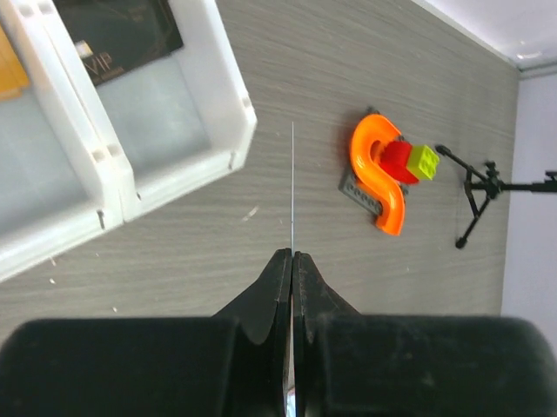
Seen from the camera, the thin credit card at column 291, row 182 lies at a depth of 17.4 inches.
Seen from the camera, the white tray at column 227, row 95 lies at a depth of 12.5 inches.
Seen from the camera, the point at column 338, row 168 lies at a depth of 19.2 inches.
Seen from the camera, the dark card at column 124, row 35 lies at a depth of 11.5 inches.
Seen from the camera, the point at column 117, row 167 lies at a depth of 10.0 inches.
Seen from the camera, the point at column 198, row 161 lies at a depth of 13.0 inches.
